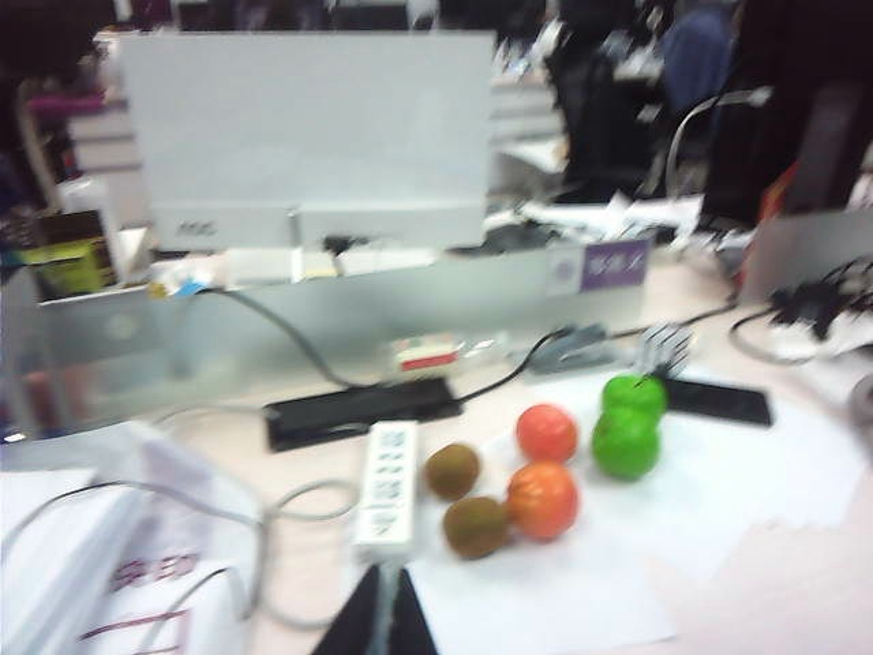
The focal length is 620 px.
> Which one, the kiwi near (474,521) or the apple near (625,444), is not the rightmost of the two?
the kiwi
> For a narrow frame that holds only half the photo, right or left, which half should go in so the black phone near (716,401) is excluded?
left
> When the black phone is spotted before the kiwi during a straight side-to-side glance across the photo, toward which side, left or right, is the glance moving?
left
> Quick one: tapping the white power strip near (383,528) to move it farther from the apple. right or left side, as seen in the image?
right
